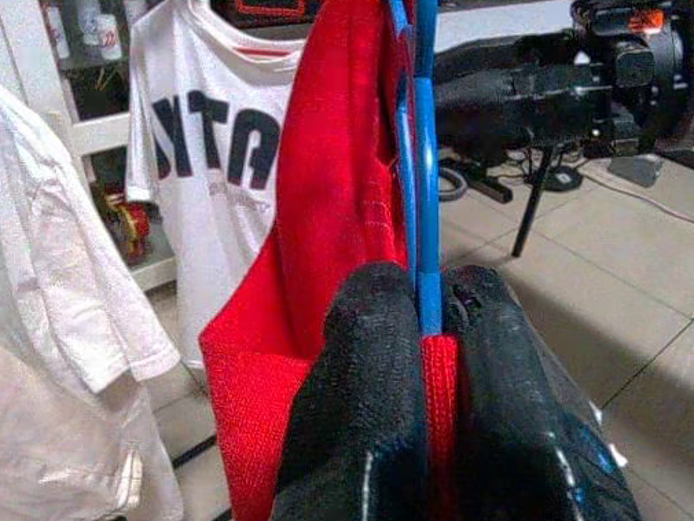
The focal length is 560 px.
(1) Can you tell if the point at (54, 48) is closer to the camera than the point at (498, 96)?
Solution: no
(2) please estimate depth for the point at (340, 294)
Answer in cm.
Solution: ~7.9 cm
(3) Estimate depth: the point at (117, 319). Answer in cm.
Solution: ~53.2 cm
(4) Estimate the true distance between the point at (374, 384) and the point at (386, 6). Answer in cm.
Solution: ~11.6 cm
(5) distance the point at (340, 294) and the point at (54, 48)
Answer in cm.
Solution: ~104.6 cm
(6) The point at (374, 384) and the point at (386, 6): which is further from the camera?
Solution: the point at (386, 6)
